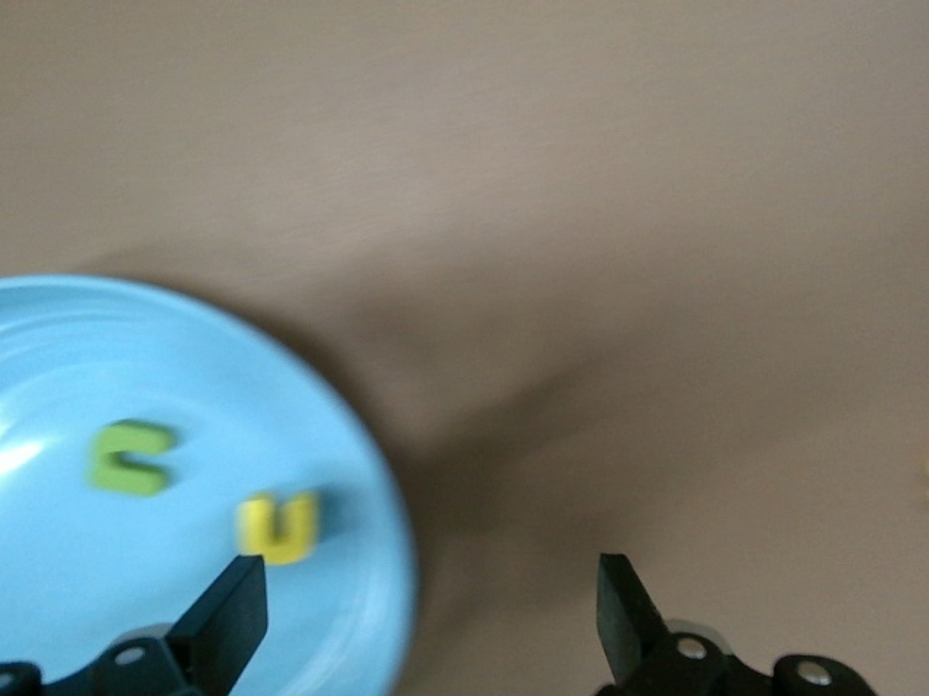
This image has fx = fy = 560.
[request] Before grasping the blue plate near (87, 580), should you move the gripper right? True or false?
[reply] False.
[request] how far do the fingers have to go forward to get to the blue plate near (87, 580)
(in m)
[reply] About 0.028 metres.
[request] camera image wise should i go up or down to be aiming at the blue plate near (87, 580)
[reply] Down.
